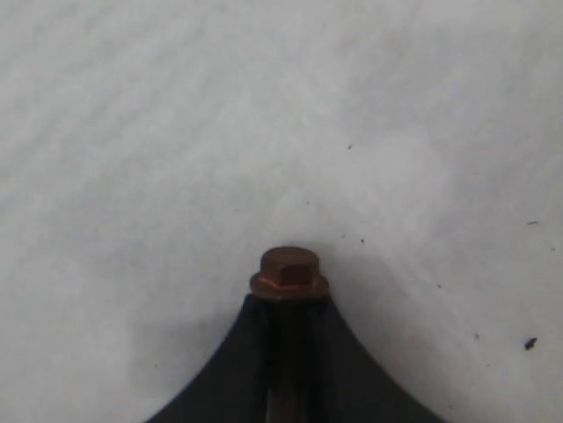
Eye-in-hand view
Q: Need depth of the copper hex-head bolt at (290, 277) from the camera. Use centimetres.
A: approx. 10.3 centimeters
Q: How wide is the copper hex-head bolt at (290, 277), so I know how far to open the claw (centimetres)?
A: approx. 1.6 centimeters
